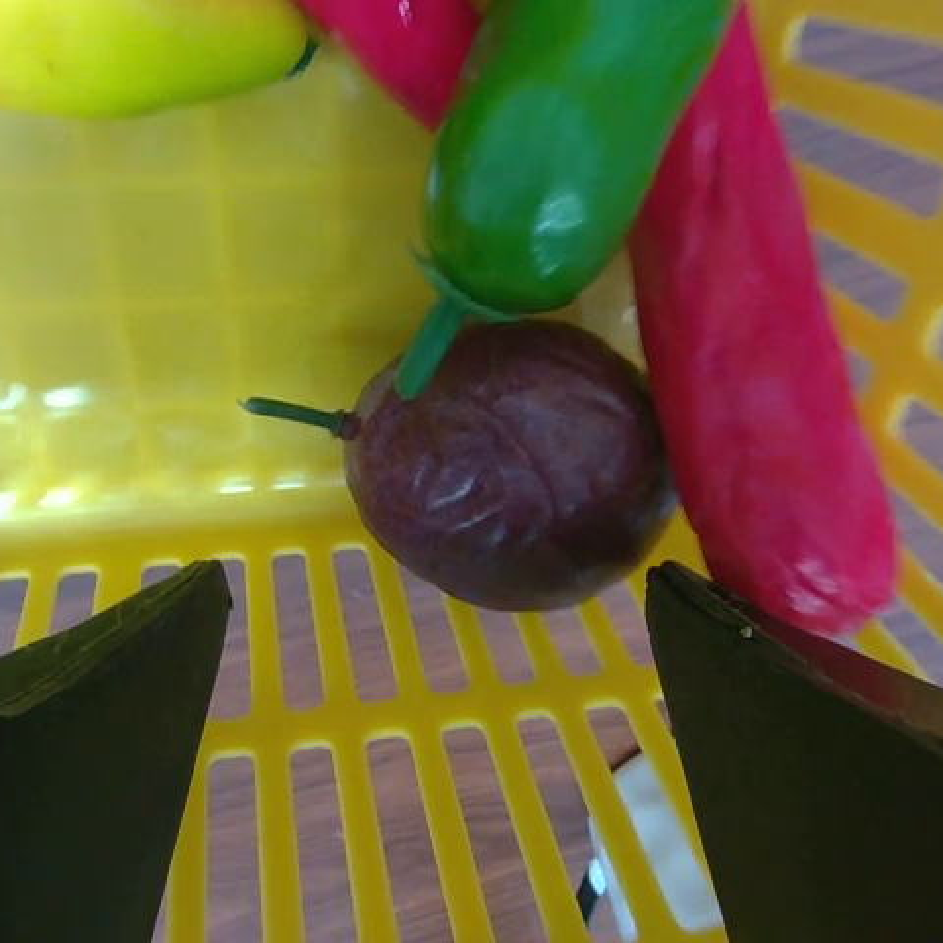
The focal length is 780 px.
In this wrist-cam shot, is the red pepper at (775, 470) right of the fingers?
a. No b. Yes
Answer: b. Yes
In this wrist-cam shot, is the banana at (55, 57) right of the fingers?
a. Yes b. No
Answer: b. No
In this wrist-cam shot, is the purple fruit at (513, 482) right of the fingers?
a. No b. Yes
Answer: b. Yes
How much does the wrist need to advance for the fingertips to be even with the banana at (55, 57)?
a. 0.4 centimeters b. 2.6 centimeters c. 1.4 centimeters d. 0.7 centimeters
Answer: b. 2.6 centimeters
